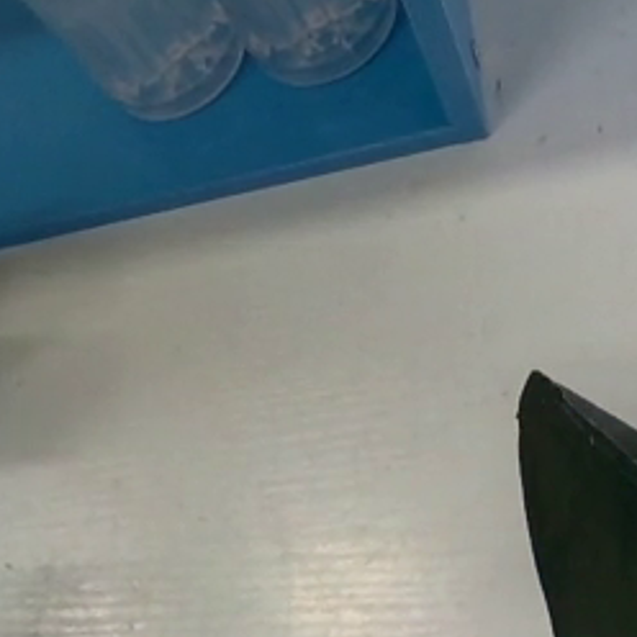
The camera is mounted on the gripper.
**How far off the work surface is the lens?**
13 inches

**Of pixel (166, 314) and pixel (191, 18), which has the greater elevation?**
pixel (191, 18)

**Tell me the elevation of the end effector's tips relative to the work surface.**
8 inches

